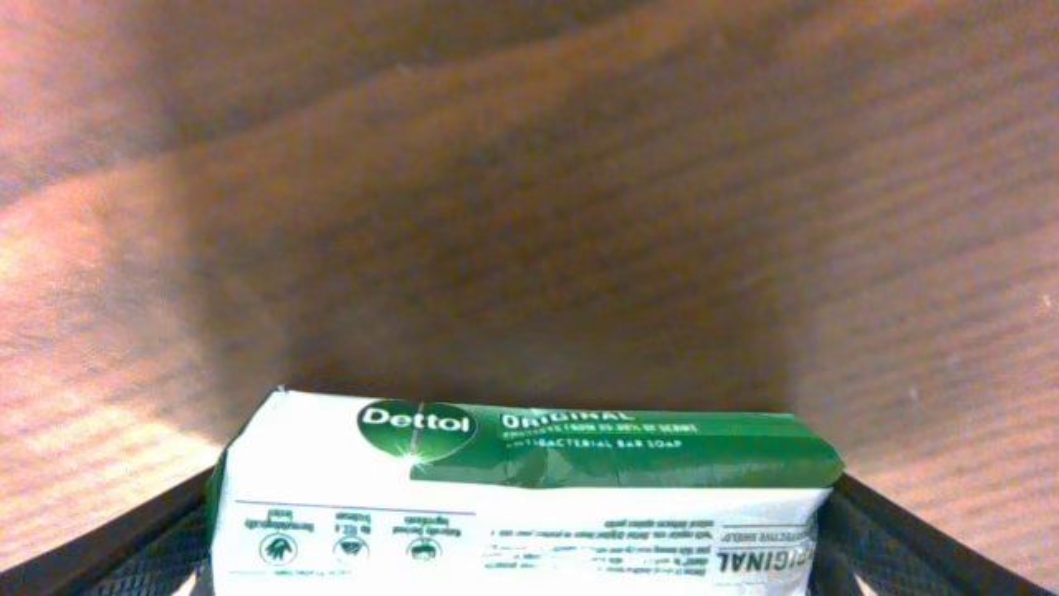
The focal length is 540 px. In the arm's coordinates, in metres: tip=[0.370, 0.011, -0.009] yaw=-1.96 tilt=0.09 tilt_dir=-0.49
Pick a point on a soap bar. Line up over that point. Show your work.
Soap bar: at (394, 495)
Spot straight below the gripper: (523, 492)
Offset right in the picture ≈ -0.017 m
Offset up in the picture ≈ 0.016 m
Picture right, in the arm's axes = (cos(yaw), sin(yaw)) = (cos(-1.96), sin(-1.96)) = (-0.379, -0.925)
Picture up, in the arm's axes = (-sin(yaw), cos(yaw)) = (0.925, -0.379)
Move = offset right × picture right + offset up × picture up = -0.017 × (-0.379, -0.925) + 0.016 × (0.925, -0.379) = (0.021, 0.010) m
Goal = tip + move = (0.370, 0.011) + (0.021, 0.010) = (0.391, 0.021) m
Length of the move = √(0.021² + 0.010²) = 0.023 m
Already lined up (within 0.02 m)? 0.023 ≥ 0.02, so no
